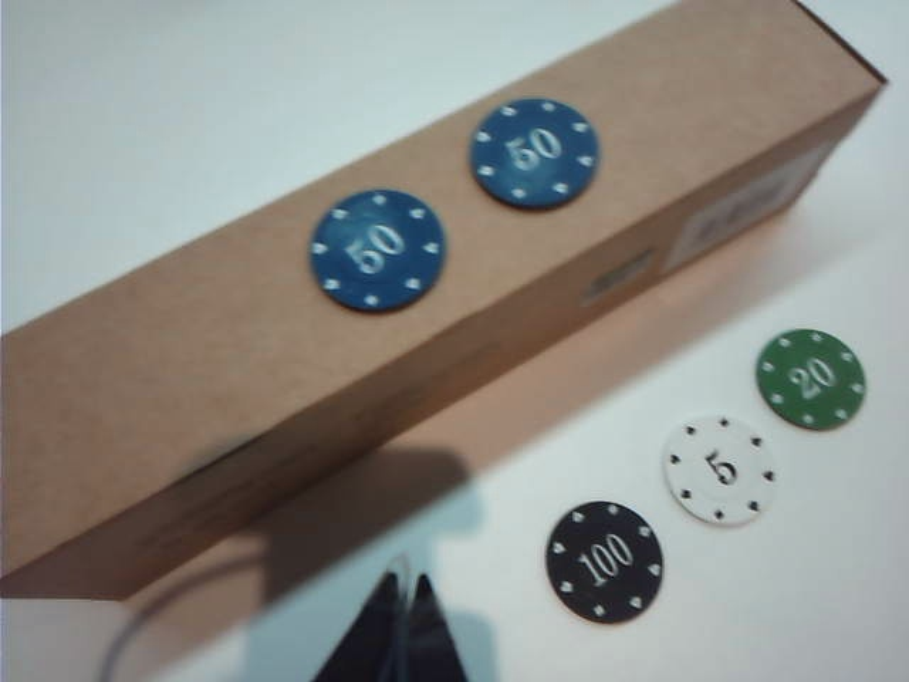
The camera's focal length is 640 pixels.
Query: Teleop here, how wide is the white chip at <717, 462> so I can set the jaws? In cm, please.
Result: 3.8 cm.
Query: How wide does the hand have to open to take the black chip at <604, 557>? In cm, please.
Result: 3.9 cm.
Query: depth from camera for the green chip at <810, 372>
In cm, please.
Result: 23.9 cm.
